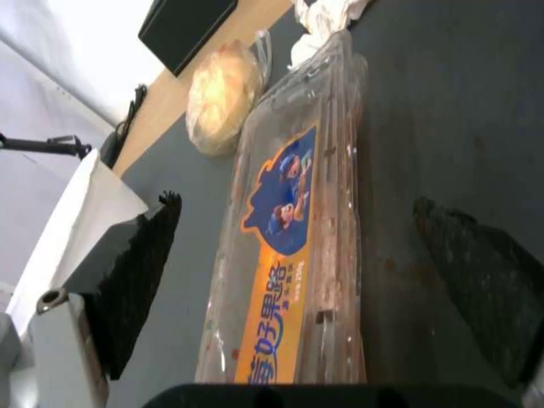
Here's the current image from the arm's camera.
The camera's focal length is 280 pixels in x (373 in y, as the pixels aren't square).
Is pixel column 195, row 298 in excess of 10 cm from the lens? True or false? true
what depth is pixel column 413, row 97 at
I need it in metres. That's 0.17 m.
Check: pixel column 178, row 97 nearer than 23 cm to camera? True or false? false
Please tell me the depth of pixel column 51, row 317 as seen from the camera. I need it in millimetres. That's 62 mm.
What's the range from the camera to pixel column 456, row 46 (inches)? Roughly 7 in from the viewpoint.
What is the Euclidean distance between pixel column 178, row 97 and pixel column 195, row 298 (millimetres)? 381 mm
